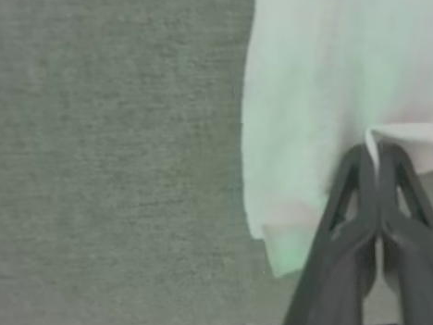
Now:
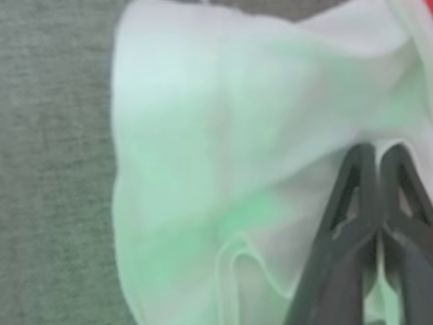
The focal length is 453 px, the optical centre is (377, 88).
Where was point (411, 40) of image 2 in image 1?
moved
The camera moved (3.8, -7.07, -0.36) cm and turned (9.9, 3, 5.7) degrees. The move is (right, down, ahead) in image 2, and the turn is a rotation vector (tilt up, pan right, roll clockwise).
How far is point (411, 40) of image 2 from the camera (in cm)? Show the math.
Same point in image 1: it moved, so can't triangulate
Depth ≈ 10.4 cm
